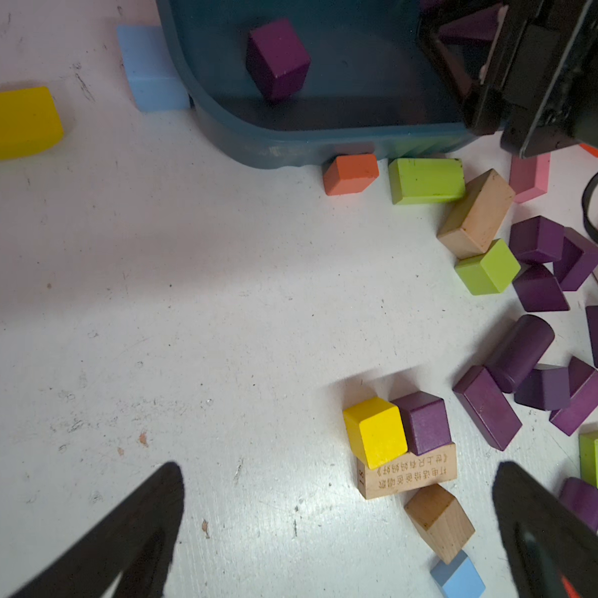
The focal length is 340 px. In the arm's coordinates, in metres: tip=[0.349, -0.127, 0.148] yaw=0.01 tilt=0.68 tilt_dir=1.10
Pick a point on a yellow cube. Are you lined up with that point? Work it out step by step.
Yellow cube: pixel (374, 422)
Going straight down, the gripper lands at: (267, 401)
Offset right in the image ≈ 0.063 m
Offset up in the image ≈ -0.011 m
Image right, in the arm's axes = (cos(yaw), sin(yaw)) = (cos(0.01), sin(0.01)) = (1.000, 0.010)
Image up, in the arm's axes = (-sin(yaw), cos(yaw)) = (-0.010, 1.000)
Move = offset right × image right + offset up × image up = 0.063 × (1.000, 0.010) + (-0.011) × (-0.010, 1.000) = (0.063, -0.010) m
Goal = tip + move = (0.349, -0.127) + (0.063, -0.010) = (0.412, -0.137) m
Distance to move = √(0.063² + (-0.010)²) = 0.064 m
Lined up (within 0.02 m)? 0.064 ≥ 0.02, so no
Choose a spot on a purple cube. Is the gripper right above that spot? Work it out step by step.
Purple cube: pixel (278, 59)
Going straight down, the gripper lands at: (267, 401)
Offset right in the image ≈ -0.004 m
Offset up in the image ≈ 0.196 m
Image right, in the arm's axes = (cos(yaw), sin(yaw)) = (cos(0.01), sin(0.01)) = (1.000, 0.010)
Image up, in the arm's axes = (-sin(yaw), cos(yaw)) = (-0.010, 1.000)
Move = offset right × image right + offset up × image up = -0.004 × (1.000, 0.010) + 0.196 × (-0.010, 1.000) = (-0.006, 0.196) m
Goal = tip + move = (0.349, -0.127) + (-0.006, 0.196) = (0.343, 0.069) m
Distance to move = √((-0.006)² + 0.196²) = 0.196 m
Lined up (within 0.02 m)? 0.196 ≥ 0.02, so no
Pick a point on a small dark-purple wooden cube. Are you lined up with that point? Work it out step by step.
Small dark-purple wooden cube: pixel (537, 233)
Going straight down, the gripper lands at: (267, 401)
Offset right in the image ≈ 0.209 m
Offset up in the image ≈ 0.118 m
Image right, in the arm's axes = (cos(yaw), sin(yaw)) = (cos(0.01), sin(0.01)) = (1.000, 0.010)
Image up, in the arm's axes = (-sin(yaw), cos(yaw)) = (-0.010, 1.000)
Move = offset right × image right + offset up × image up = 0.209 × (1.000, 0.010) + 0.118 × (-0.010, 1.000) = (0.208, 0.120) m
Goal = tip + move = (0.349, -0.127) + (0.208, 0.120) = (0.557, -0.007) m
Distance to move = √(0.208² + 0.120²) = 0.240 m
Lined up (within 0.02 m)? 0.240 ≥ 0.02, so no
